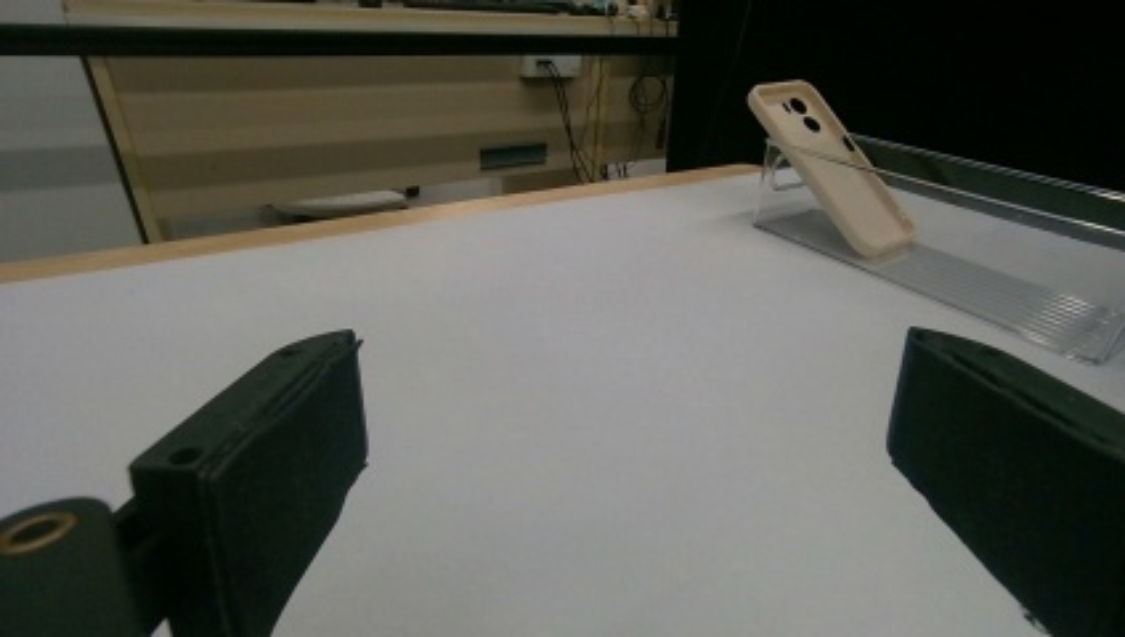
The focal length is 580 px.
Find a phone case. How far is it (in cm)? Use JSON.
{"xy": [792, 110], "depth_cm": 50.2}
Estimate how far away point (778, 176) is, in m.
0.472
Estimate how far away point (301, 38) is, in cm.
98.2
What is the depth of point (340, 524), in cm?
20.1
